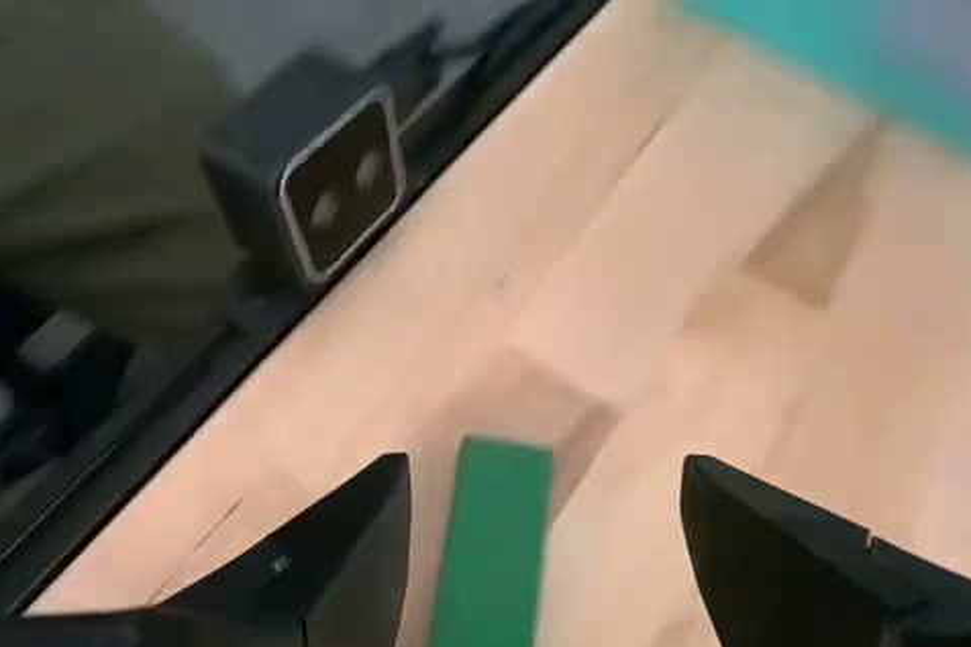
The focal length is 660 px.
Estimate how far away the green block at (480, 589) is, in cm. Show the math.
True size ≈ 2.3 cm
Opposite edges: (439, 584), (538, 597)
Apparent size = √((538 - 439)² + (597 - 584)²) = 100 px
Depth = focal length · true size / apparent size = 660 · 2.3 / 100 = 15.2 cm
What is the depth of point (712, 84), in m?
0.262
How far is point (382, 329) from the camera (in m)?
0.200
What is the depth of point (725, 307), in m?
0.215
